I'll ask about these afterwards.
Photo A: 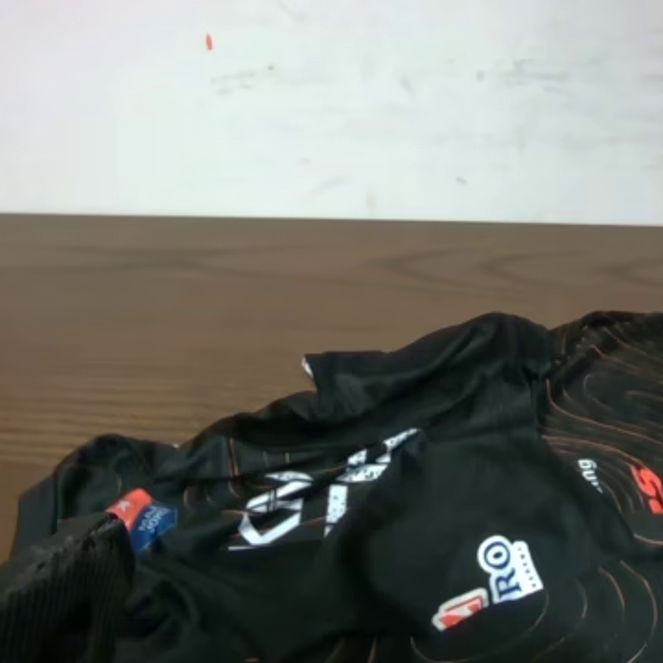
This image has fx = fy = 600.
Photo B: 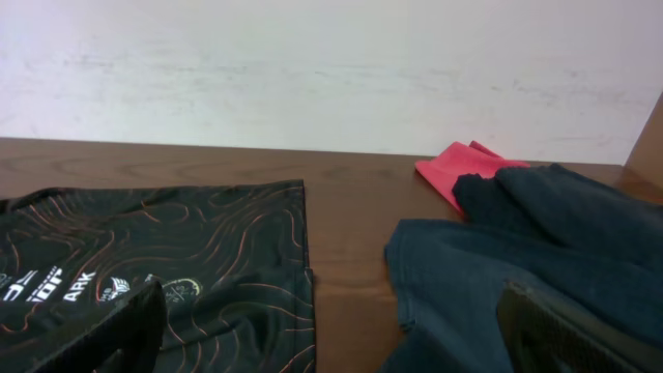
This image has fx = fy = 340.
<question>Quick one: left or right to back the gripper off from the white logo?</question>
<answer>Right.</answer>
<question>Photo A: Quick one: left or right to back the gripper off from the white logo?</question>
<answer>Left.</answer>
